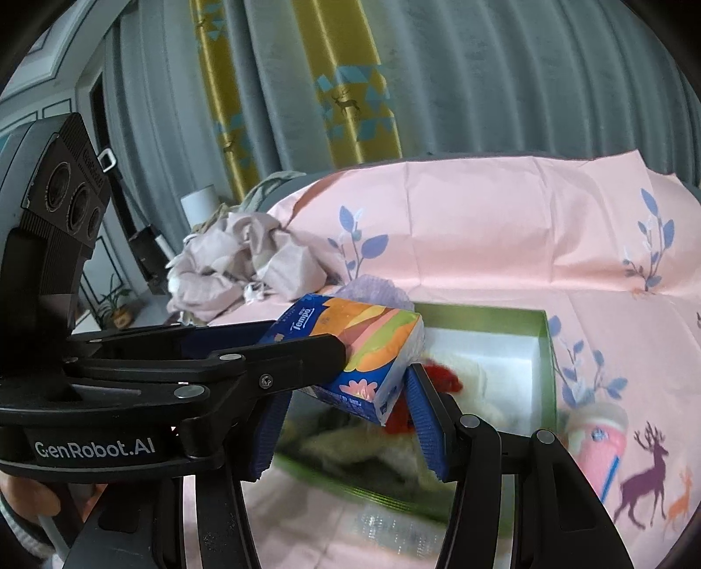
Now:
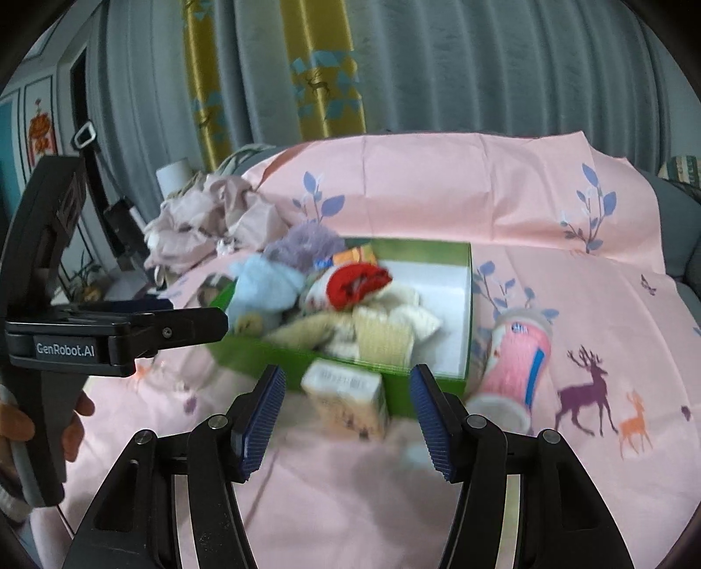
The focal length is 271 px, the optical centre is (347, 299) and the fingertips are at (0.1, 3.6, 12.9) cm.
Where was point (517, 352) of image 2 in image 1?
[595, 466]
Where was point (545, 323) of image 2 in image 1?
[622, 417]
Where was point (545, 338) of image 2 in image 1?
[622, 439]
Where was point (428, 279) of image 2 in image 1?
[492, 350]
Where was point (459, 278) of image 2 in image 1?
[527, 350]
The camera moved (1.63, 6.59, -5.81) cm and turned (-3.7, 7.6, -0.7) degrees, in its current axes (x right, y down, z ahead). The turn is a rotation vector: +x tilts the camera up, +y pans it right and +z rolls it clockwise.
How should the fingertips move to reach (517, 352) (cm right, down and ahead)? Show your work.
Match in image 1: (595, 466)
Lens distortion: too large to triangulate
Estimated depth ≈ 18.3 cm
Right of the camera ≈ 13.5 cm
Down from the camera ≈ 4.2 cm
From the fingertips = (right, down, depth) - fingertips = (13.5, 4.2, 18.3) - (0.1, 3.6, 12.9) = (13.4, 0.6, 5.4) cm
Would closing now pinch that exact spot? no
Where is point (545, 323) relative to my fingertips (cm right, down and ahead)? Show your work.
Match in image 1: (622, 417)
Lens distortion: too large to triangulate
Estimated depth ≈ 19.9 cm
Right of the camera ≈ 18.1 cm
Down from the camera ≈ 2.1 cm
From the fingertips = (right, down, depth) - fingertips = (18.1, 2.1, 19.9) - (0.1, 3.6, 12.9) = (18.0, -1.5, 7.0) cm
Would closing now pinch that exact spot? no
